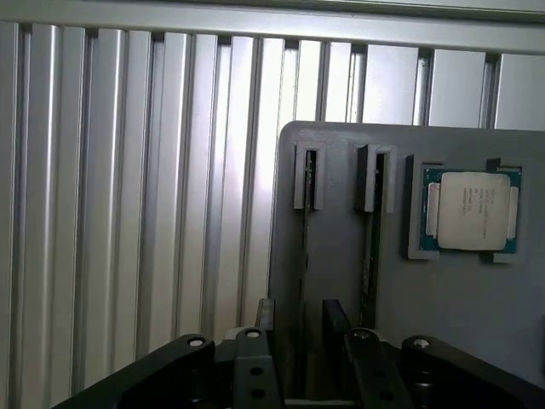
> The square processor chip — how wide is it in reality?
5.1 centimeters
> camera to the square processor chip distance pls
17.9 centimeters
